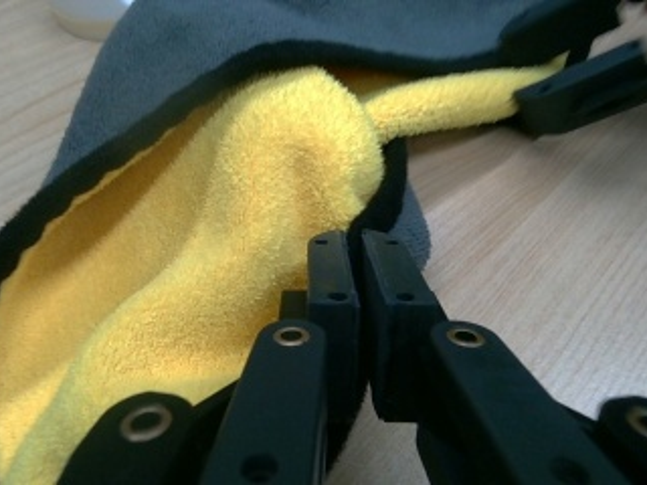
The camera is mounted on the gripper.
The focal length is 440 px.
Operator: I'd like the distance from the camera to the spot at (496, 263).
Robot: About 14.4 centimetres from the camera.
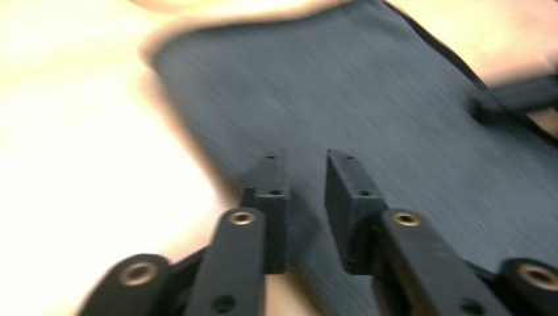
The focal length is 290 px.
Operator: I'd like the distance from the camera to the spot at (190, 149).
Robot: About 14.2 centimetres from the camera.
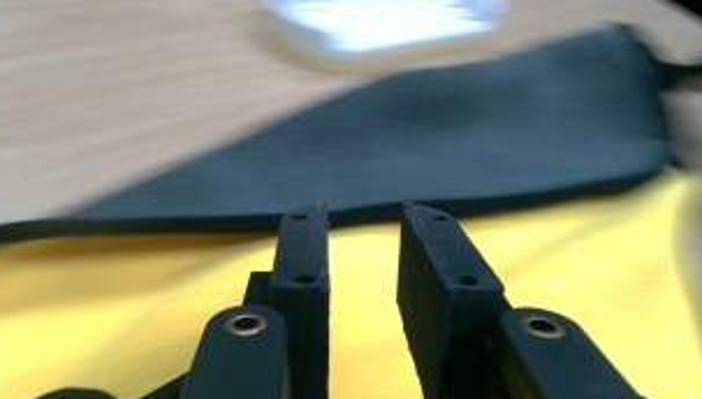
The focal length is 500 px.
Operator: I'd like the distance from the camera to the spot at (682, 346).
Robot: About 21.7 centimetres from the camera.
